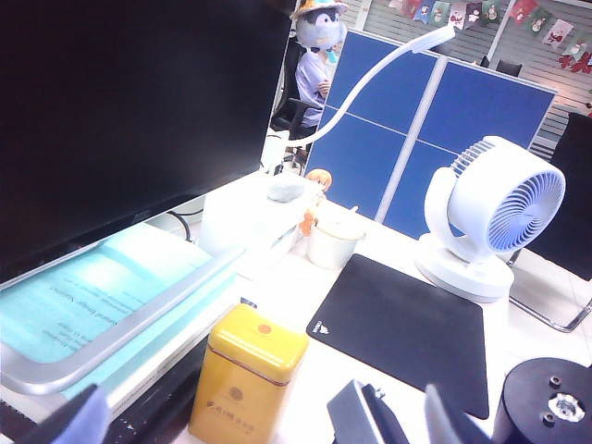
the white fan measured width	223 mm
distance camera to the yellow tin	368 mm
point-to-point distance the white fan at pixel (498, 193)–the yellow tin at pixel (253, 355)	568 mm
